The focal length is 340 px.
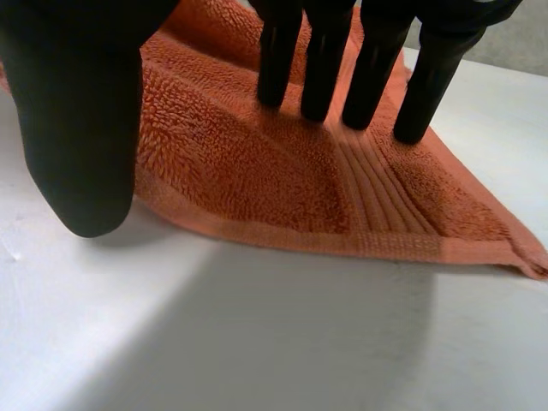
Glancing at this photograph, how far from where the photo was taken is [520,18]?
47.8 centimetres

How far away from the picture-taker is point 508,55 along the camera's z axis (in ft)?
1.651
